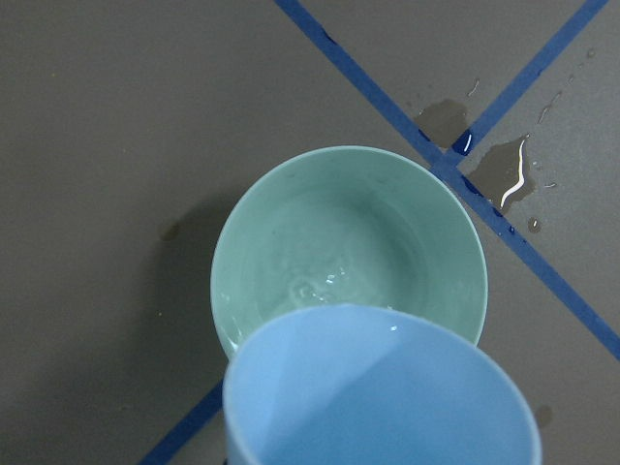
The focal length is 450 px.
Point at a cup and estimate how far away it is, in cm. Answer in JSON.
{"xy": [343, 385], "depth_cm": 14.9}
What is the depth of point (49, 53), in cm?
22.6
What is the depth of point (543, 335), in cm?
24.7
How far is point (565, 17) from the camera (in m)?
0.266
